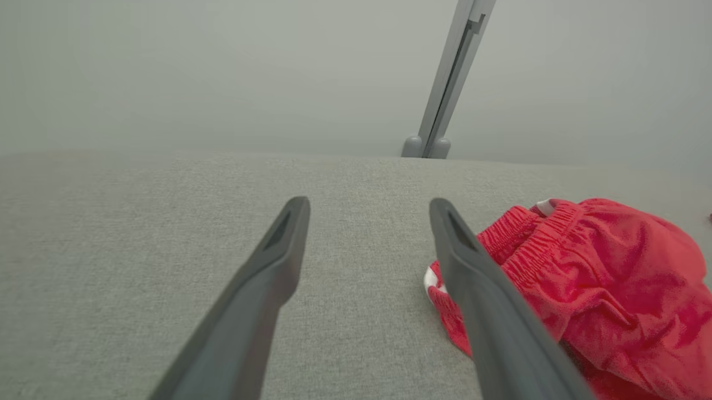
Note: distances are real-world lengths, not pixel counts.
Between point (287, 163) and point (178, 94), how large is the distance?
1.214 feet

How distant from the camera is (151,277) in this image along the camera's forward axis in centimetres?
24.2

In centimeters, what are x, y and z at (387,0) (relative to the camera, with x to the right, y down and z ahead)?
(5.3, -34.0, 52.2)

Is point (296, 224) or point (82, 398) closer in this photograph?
point (296, 224)

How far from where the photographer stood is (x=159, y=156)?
1.214 ft

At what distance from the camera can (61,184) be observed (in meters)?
0.317

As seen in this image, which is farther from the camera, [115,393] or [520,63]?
[520,63]

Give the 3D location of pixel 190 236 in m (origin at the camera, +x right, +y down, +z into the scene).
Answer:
(-0.136, 0.030, 0.274)

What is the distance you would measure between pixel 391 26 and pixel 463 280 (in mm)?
579

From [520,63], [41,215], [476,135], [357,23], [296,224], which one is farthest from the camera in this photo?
[476,135]

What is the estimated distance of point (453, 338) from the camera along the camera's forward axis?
0.726 ft

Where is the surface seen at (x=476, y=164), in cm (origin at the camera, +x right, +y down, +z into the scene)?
(16.4, -4.9, 42.0)

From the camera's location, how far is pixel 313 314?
23.0cm

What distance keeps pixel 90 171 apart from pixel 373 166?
29.9 cm

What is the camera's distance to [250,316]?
0.224 feet

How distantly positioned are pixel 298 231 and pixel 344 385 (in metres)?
0.148

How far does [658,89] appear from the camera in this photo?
2.223 feet

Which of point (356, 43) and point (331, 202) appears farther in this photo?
point (356, 43)

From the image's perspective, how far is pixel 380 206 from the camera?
0.328 meters

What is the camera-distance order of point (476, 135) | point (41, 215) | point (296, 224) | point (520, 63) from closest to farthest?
1. point (296, 224)
2. point (41, 215)
3. point (520, 63)
4. point (476, 135)

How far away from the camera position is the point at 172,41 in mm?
541

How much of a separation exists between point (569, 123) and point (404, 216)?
0.656 metres

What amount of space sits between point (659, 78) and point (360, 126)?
707 mm
